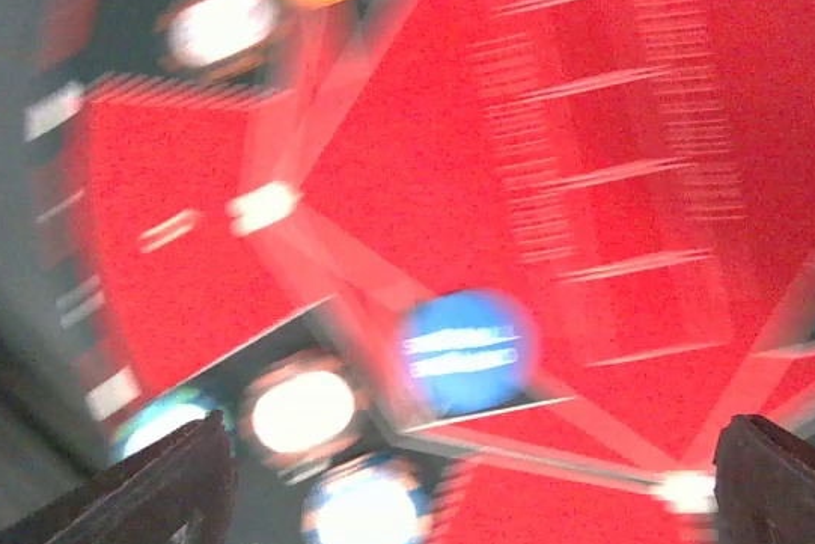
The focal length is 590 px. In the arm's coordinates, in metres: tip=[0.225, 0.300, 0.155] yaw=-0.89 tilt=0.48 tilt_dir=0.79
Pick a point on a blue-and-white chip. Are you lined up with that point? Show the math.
Blue-and-white chip: at (366, 523)
Where the gripper would land: (494, 333)
Error right in the image ≈ -0.053 m
Error up in the image ≈ -0.078 m
Image right, in the arm's axes = (cos(yaw), sin(yaw)) = (cos(-0.89), sin(-0.89)) = (0.629, -0.777)
Image up, in the arm's axes = (-sin(yaw), cos(yaw)) = (0.777, 0.629)
Move = error right × image right + error up × image up = -0.053 × (0.629, -0.777) + (-0.078) × (0.777, 0.629) = (-0.094, -0.008) m
Goal = tip + move = (0.225, 0.300) + (-0.094, -0.008) = (0.131, 0.292) m
Length of the move = √((-0.094)² + (-0.008)²) = 0.094 m
Lined up (within 0.02 m)? 0.094 ≥ 0.02, so no
